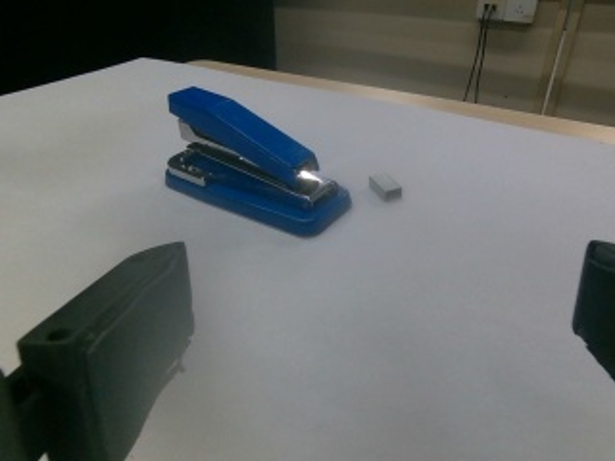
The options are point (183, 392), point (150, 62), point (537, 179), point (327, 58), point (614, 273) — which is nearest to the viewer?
point (614, 273)

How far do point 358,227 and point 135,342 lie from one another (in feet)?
0.621

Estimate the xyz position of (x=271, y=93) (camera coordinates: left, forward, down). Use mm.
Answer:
(38, 463, -151)

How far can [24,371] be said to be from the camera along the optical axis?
0.197ft

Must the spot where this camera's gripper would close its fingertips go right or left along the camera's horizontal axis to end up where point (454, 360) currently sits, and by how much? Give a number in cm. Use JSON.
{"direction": "right", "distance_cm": 4.2}

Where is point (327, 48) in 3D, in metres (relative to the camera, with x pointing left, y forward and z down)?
(-0.079, 1.579, -0.689)

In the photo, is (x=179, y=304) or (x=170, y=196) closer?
(x=179, y=304)

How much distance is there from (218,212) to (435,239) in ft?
0.448

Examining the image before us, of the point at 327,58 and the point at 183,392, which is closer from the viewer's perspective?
the point at 183,392

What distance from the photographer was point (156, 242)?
0.250 meters

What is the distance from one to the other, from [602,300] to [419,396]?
0.094 meters

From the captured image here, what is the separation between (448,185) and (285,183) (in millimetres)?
114

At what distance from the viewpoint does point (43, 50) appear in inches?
32.79

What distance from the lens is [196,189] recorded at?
281 mm

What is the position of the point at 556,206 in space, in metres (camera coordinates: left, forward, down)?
(-0.159, 0.252, -0.015)

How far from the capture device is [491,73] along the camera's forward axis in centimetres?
133.4

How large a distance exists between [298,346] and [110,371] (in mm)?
124

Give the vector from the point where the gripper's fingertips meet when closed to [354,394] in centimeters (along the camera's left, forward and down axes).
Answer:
(0.1, 4.9, 5.7)

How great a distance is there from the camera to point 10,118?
0.441 m

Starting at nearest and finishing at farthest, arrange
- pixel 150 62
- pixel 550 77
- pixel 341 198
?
pixel 341 198
pixel 150 62
pixel 550 77

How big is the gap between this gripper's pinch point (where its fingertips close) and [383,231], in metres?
0.135

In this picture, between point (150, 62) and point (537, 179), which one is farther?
point (150, 62)

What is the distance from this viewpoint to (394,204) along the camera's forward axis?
0.877ft

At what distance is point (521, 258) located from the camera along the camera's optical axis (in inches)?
8.47

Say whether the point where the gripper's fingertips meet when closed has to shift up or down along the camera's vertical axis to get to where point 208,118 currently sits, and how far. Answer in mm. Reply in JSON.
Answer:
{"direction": "up", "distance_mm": 77}

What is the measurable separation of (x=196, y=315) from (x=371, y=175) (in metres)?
0.149

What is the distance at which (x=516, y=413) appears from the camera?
0.147 metres
